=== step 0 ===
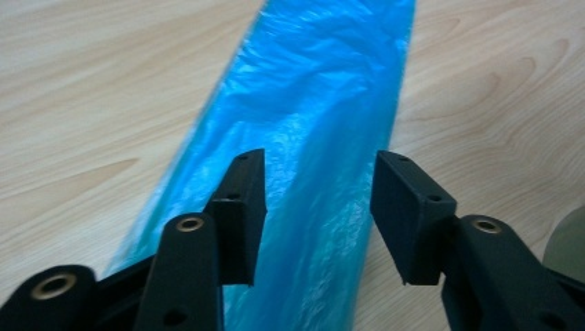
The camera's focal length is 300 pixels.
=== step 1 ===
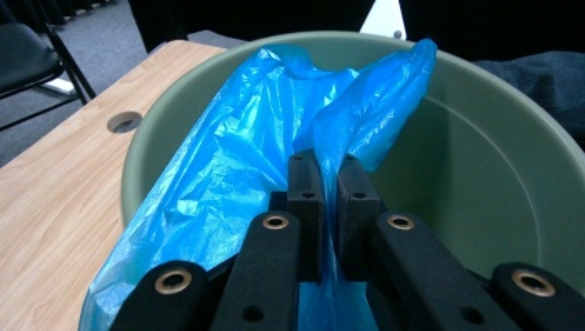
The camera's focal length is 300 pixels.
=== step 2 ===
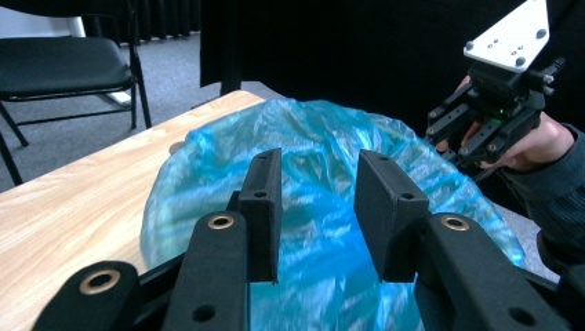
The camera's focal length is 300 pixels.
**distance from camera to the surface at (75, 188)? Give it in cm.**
39.5 centimetres

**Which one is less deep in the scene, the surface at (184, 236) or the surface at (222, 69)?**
the surface at (184, 236)

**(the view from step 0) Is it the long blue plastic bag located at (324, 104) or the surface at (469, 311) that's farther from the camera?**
the long blue plastic bag located at (324, 104)

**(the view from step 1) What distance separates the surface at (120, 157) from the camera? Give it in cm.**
39.8 centimetres

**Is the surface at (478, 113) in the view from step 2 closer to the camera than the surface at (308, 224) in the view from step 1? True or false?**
false

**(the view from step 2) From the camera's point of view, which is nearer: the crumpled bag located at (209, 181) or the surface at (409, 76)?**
the crumpled bag located at (209, 181)

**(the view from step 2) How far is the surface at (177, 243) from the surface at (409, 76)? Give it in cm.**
120.8 centimetres

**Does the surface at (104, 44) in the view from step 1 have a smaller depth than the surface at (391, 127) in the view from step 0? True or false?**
false

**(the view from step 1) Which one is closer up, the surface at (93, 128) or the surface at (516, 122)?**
the surface at (516, 122)

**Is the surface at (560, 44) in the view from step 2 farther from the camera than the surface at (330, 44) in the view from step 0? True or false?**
true

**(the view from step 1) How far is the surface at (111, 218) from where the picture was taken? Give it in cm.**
33.8 centimetres

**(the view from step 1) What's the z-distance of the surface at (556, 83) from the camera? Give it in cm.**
32.5 centimetres

